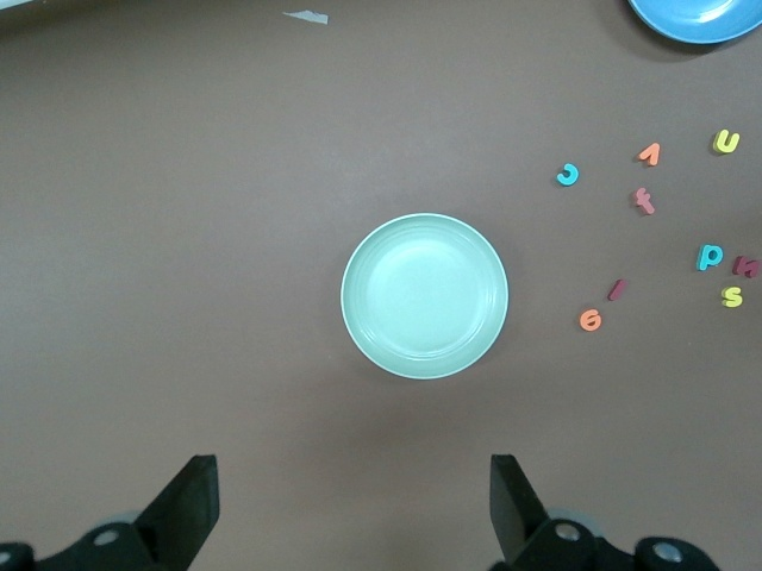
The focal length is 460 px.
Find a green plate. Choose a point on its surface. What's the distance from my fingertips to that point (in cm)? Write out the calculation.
Where the fingertips would meet: at (355, 465), depth ≈ 16.4 cm
Green plate: at (424, 286), depth ≈ 56.2 cm
Forward = object depth − fingertip depth = 56.2 − 16.4 = 39.8 cm
Right of the fingertips ≈ 5.9 cm
Down from the fingertips ≈ -6.8 cm
Straight-line distance = √(forward² + right² + down²) = √(39.8² + 5.9² + (-6.8)²) = 40.8 cm
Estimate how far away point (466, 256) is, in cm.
55.5
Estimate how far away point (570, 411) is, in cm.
57.7
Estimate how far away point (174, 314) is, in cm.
57.8
